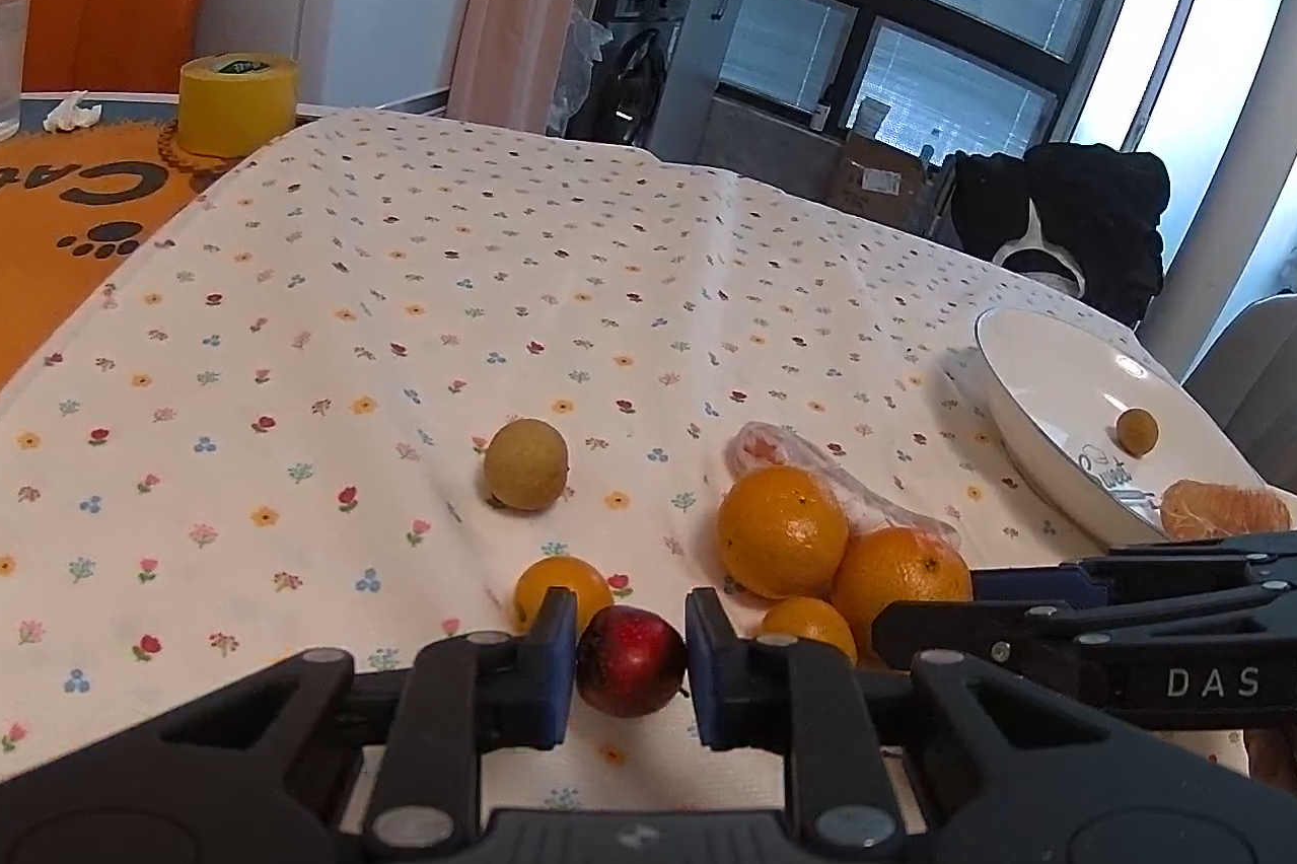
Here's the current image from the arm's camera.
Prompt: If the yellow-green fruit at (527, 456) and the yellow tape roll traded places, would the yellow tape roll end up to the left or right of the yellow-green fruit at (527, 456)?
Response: Right.

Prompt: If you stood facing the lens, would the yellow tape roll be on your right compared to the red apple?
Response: Yes.

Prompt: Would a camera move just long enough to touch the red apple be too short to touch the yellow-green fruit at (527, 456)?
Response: Yes.

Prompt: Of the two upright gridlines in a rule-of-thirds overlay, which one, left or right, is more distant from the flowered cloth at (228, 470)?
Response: Right.

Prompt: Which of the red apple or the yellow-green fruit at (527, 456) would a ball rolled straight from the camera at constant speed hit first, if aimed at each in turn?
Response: The red apple.

